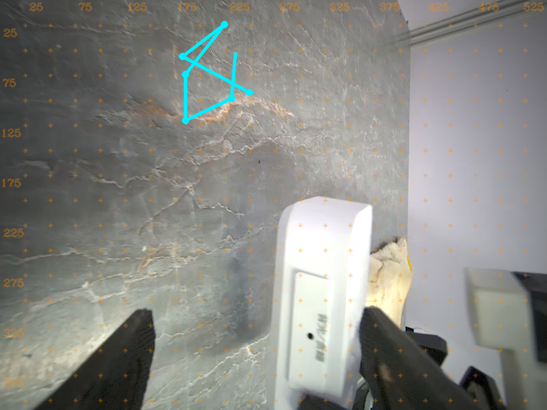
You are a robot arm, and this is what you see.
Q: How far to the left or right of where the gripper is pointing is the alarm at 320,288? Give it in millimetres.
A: 36 mm right to line up with the alarm at 320,288.
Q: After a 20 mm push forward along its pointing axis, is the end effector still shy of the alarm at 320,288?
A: Yes
